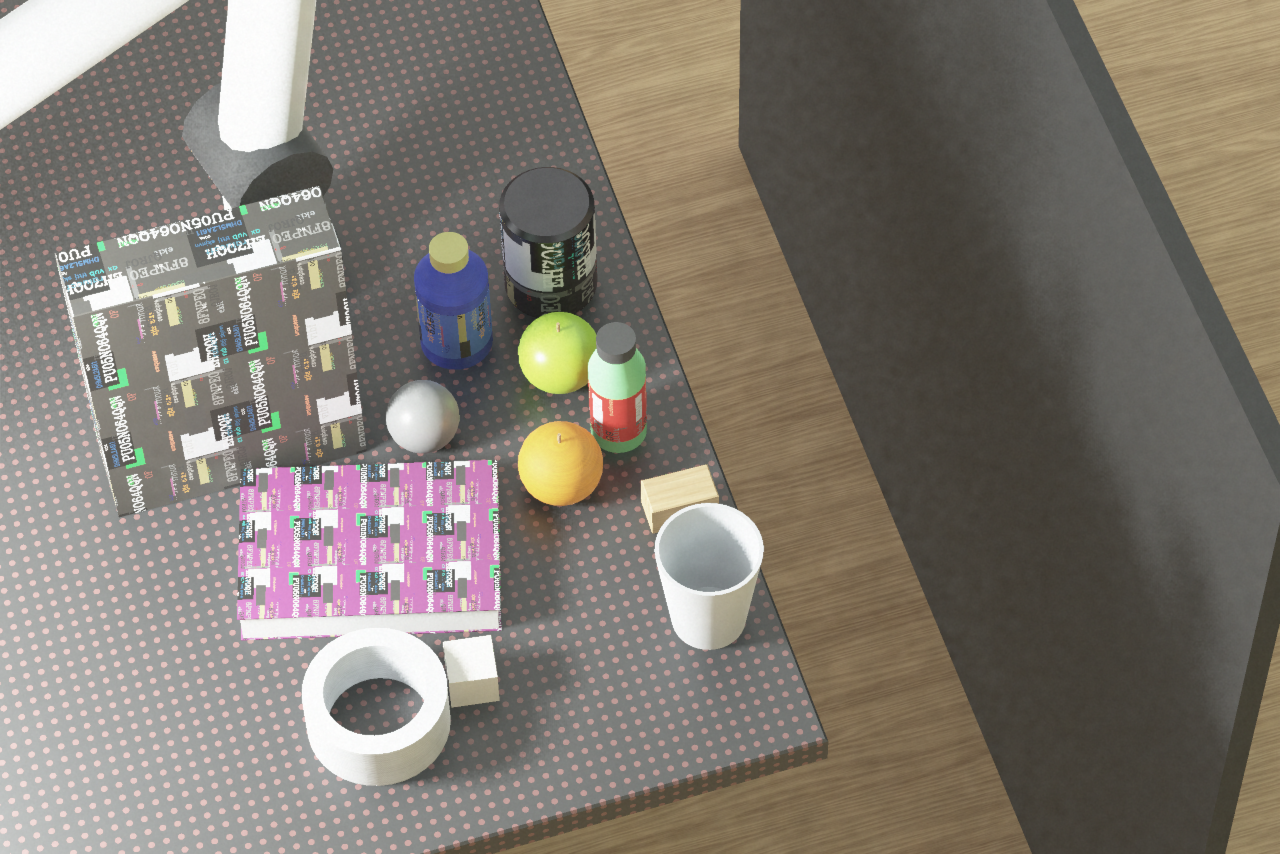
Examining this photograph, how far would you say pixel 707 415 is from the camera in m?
4.187

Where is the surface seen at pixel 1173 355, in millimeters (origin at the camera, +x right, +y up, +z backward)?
(403, 54, -3002)

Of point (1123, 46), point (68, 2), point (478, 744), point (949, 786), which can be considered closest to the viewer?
point (68, 2)

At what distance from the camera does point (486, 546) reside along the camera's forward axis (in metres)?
2.998

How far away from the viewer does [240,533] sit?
3.007m

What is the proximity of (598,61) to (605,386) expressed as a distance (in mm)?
1494

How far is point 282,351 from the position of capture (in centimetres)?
294.1

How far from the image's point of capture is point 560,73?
10.786 feet

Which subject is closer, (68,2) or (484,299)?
(68,2)

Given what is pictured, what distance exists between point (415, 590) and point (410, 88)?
0.504 meters

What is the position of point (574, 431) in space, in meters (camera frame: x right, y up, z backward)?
(-0.050, -0.003, -3.023)

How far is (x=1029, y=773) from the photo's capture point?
12.525 ft

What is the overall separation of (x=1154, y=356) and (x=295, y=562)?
0.675 metres

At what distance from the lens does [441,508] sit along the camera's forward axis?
9.898 feet

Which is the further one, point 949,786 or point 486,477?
point 949,786

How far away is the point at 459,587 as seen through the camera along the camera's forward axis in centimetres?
297.8

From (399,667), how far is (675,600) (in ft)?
0.698
